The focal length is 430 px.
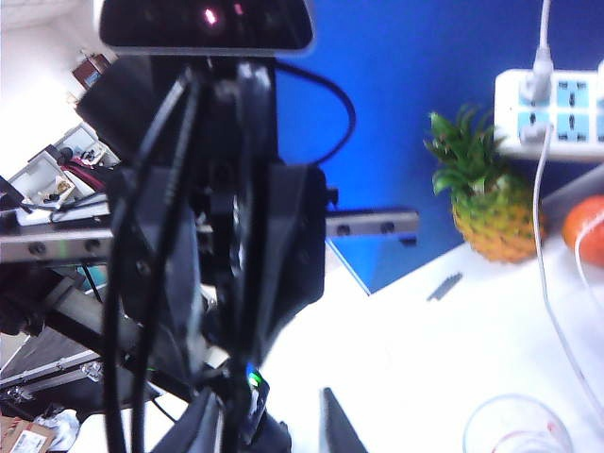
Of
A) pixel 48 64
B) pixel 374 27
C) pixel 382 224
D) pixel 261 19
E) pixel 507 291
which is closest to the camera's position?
pixel 261 19

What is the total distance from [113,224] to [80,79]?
6098mm

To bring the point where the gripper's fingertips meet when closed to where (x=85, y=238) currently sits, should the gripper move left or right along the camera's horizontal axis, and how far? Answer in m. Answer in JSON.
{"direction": "left", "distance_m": 0.078}

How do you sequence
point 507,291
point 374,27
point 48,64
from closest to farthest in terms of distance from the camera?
point 374,27
point 507,291
point 48,64

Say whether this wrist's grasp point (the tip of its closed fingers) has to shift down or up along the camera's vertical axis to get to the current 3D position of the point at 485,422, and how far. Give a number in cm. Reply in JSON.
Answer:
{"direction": "down", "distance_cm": 16.2}

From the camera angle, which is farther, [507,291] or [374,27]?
[507,291]

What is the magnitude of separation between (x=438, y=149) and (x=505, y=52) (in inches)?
5.36

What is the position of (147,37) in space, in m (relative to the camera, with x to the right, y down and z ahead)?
(-0.054, -0.064, 0.146)

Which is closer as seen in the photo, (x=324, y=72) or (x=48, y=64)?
(x=324, y=72)

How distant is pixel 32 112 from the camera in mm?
4684

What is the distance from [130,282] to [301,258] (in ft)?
0.218

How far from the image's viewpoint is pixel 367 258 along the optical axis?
637 millimetres

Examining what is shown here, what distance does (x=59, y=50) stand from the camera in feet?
17.092

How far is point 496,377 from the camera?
0.465 metres

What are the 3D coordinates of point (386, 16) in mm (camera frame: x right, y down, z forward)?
(86, -227, 470)

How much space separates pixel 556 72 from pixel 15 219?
0.539 metres

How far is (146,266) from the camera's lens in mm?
164

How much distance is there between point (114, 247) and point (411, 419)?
0.430 meters

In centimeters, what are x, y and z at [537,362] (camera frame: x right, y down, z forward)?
(24.1, 14.4, 45.2)

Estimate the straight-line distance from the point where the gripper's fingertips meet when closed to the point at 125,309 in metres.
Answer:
0.098

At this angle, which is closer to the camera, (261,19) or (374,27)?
(261,19)

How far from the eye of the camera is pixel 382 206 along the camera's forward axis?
0.588 m

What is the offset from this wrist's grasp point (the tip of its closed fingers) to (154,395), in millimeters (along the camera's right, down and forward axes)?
(-158, 149, 374)

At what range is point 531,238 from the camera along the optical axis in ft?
1.746

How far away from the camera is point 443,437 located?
0.450 m

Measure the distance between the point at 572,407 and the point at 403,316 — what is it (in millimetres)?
235

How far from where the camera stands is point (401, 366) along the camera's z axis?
21.45 inches
